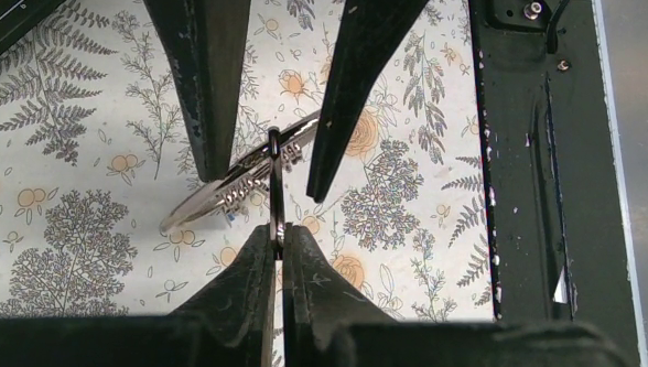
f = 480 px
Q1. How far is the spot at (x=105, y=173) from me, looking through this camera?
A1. 300 millimetres

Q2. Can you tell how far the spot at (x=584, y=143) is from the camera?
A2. 408 millimetres

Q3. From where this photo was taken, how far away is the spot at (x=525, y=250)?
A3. 377 millimetres

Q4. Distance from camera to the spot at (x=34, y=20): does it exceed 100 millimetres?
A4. yes

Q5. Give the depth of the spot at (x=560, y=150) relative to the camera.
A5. 400 millimetres

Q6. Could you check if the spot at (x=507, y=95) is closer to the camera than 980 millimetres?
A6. yes

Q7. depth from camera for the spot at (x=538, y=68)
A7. 410 millimetres

